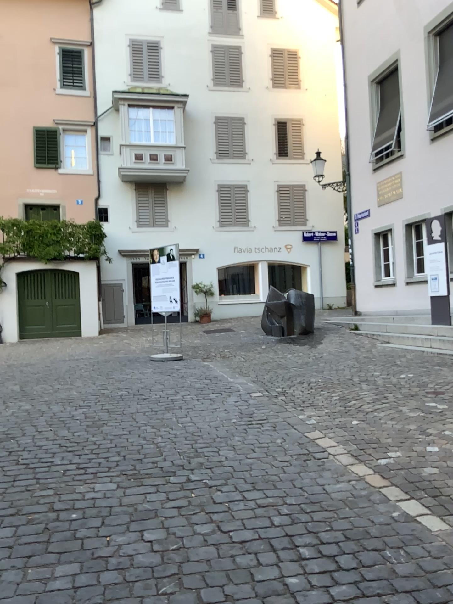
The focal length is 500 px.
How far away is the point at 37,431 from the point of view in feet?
16.2

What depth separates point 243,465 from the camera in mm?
3826

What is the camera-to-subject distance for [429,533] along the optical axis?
2.73 metres

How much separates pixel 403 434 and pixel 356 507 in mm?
1433

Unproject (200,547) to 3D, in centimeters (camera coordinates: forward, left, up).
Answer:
(262, 13, -132)

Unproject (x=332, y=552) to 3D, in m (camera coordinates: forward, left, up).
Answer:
(2.57, -0.55, -1.32)

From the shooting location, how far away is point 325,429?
460cm

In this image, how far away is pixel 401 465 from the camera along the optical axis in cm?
367

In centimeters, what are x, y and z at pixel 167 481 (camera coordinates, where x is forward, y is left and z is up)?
(352, 41, -131)

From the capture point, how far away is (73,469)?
379cm

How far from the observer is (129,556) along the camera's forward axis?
8.32 feet

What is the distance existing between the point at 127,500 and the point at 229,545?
0.87 meters

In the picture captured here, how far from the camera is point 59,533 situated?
2.82 meters

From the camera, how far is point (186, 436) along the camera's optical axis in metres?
4.61
